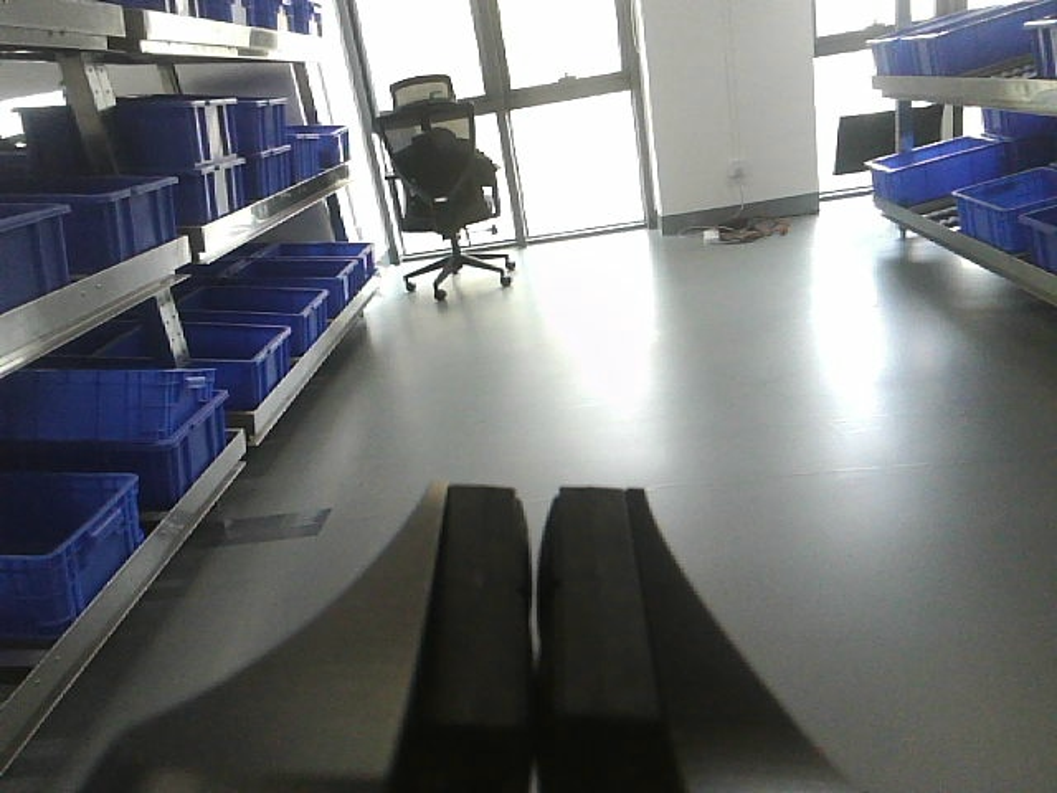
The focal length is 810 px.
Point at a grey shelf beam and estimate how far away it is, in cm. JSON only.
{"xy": [56, 318], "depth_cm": 154.4}
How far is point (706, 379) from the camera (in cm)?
268.0
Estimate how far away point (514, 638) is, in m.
0.089
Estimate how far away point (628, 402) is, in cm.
259.5
